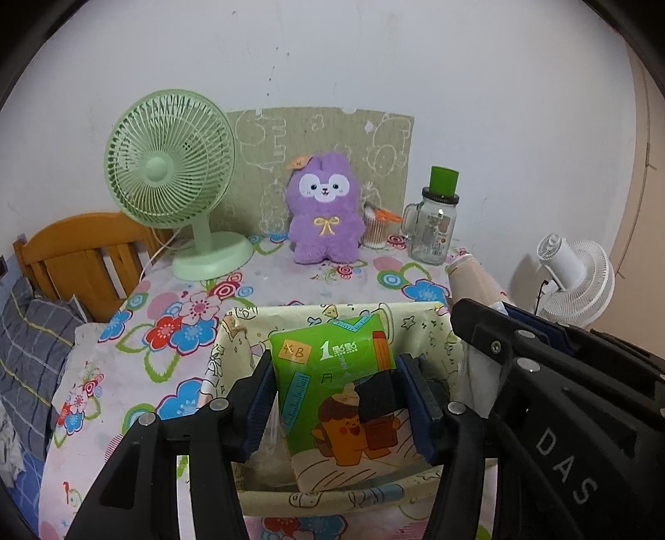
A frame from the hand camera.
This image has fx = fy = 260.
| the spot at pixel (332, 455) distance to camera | 83 mm |
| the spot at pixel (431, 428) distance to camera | 65 mm |
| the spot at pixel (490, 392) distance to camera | 83 mm |
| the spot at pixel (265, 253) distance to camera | 487 mm |
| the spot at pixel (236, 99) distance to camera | 380 mm |
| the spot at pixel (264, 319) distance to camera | 208 mm |
